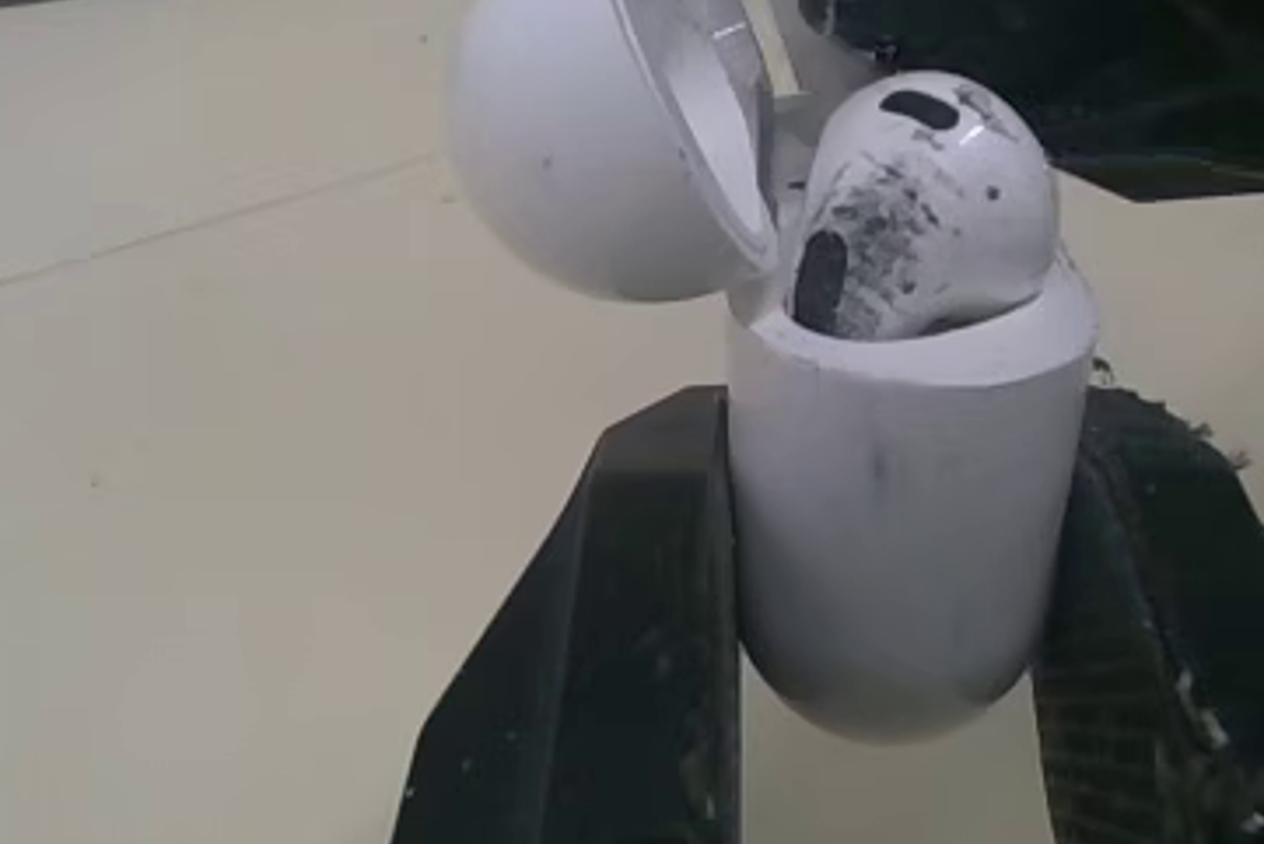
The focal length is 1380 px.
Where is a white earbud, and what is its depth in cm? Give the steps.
Location: (929, 208)
Edge pixels: (922, 75), (922, 334)
Span in pixels = 334 - 75 = 259 px
Real span ≈ 1.4 cm
Depth = focal length · real span / span in pixels = 1380 · 1.4 / 259 = 7.5 cm
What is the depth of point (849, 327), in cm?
7.1
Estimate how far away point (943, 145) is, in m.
0.07
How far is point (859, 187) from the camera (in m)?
0.07
